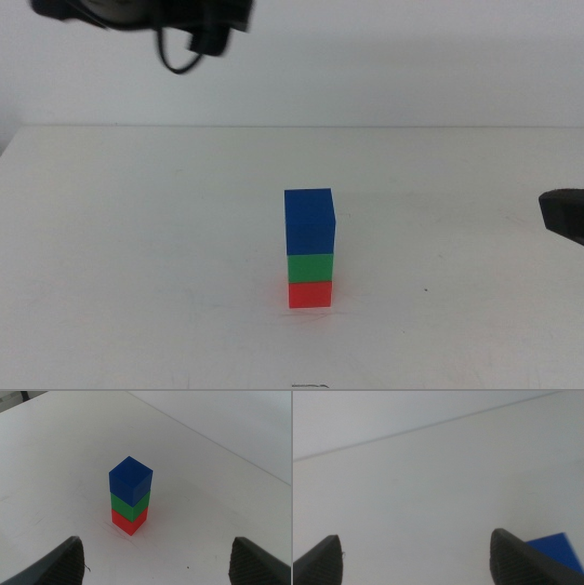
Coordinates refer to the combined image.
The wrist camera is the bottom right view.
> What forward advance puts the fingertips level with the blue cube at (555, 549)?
0.13 meters.
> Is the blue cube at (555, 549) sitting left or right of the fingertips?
Right.
